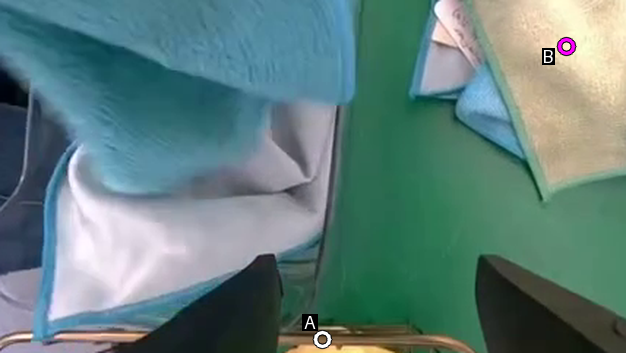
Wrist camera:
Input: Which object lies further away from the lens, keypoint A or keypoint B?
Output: keypoint B
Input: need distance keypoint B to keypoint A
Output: approximately 19.0 cm
